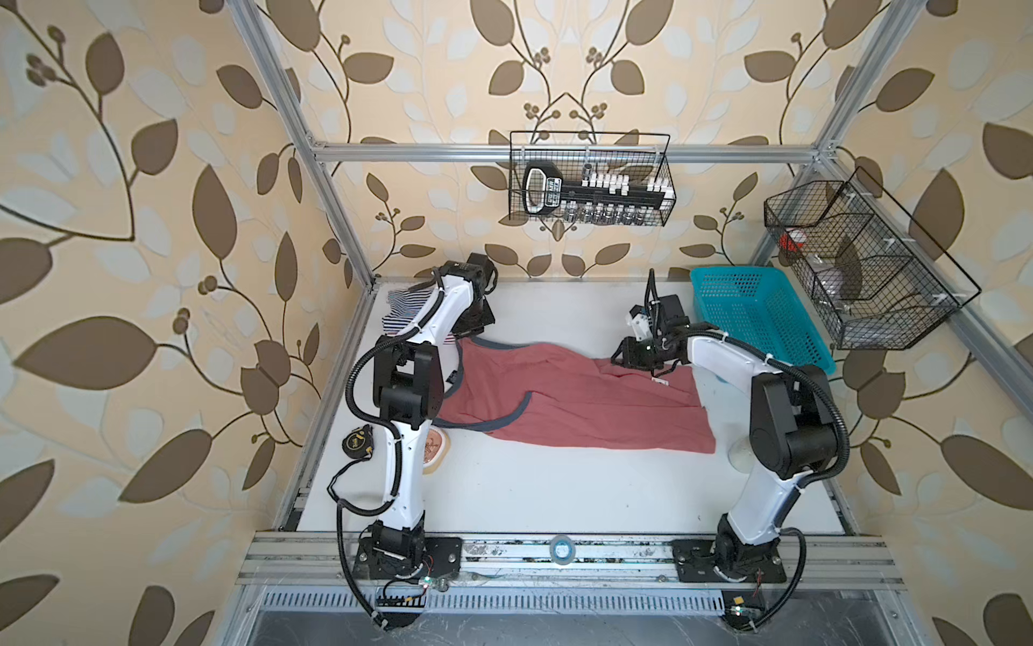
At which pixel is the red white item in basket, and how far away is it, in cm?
(797, 240), 89.9 cm
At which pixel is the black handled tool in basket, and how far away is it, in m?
(544, 188), 0.847 m
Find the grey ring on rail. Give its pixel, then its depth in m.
(562, 549), 0.767 m
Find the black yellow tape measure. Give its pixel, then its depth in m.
(359, 443), 0.875 m
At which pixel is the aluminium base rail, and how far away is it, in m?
(855, 591), 0.767 m
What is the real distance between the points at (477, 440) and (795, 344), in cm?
83.6
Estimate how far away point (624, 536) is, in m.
0.784
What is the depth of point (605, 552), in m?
0.765
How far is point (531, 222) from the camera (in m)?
1.125
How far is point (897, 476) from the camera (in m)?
0.756
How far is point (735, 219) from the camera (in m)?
1.094
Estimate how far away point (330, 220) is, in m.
1.064
